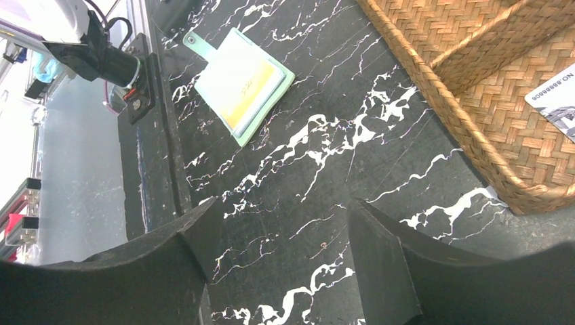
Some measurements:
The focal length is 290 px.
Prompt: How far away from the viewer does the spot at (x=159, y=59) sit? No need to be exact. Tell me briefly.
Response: 0.53 m, roughly.

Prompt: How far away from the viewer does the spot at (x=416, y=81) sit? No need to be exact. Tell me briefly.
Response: 0.23 m, roughly.

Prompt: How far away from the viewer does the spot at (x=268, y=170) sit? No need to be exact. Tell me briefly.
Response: 0.33 m, roughly.

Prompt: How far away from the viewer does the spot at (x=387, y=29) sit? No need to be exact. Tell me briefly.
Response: 0.22 m, roughly.

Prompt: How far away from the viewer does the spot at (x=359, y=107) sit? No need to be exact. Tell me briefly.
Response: 0.28 m, roughly.

